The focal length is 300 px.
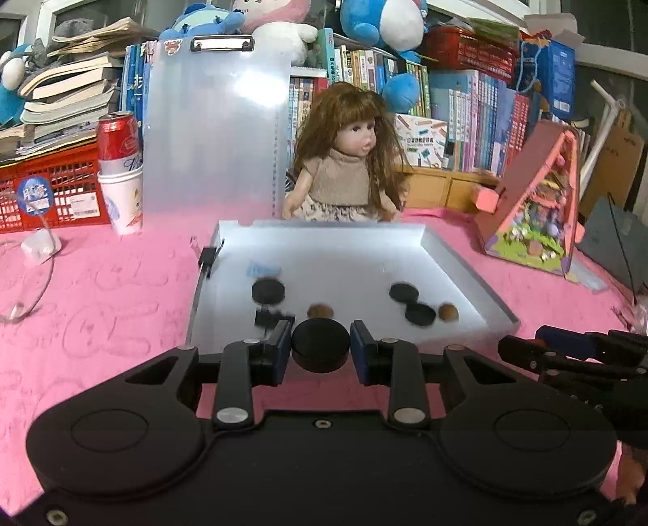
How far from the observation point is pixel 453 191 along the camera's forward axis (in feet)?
1.904

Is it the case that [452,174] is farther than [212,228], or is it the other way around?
[452,174]

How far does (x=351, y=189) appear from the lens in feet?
1.502

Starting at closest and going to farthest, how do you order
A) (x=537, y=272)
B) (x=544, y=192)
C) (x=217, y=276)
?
1. (x=217, y=276)
2. (x=544, y=192)
3. (x=537, y=272)

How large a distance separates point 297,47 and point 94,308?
0.509 metres

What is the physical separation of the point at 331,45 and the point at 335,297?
440mm

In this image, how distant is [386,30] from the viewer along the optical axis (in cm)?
45.2

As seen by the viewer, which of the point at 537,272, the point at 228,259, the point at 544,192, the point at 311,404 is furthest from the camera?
the point at 537,272

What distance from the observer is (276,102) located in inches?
16.22

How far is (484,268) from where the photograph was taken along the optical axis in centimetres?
41.6

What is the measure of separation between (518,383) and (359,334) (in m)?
0.069

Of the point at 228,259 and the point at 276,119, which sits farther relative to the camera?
the point at 276,119

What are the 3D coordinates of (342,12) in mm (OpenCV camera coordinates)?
(39, -494, 468)

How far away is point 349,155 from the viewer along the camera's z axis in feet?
1.420

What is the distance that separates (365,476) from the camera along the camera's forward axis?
0.043 m

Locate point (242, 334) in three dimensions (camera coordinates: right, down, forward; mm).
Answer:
(-70, 70, 254)

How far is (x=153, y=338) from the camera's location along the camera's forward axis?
9.30 inches

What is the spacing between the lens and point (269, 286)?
1.005 ft

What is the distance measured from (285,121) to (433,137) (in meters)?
0.297

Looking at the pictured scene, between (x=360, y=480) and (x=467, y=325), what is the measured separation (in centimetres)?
30.0

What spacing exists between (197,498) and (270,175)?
1.424 feet

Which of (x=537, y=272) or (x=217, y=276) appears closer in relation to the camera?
(x=217, y=276)

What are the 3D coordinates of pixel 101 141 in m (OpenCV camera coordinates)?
(-0.307, -0.158, 0.314)
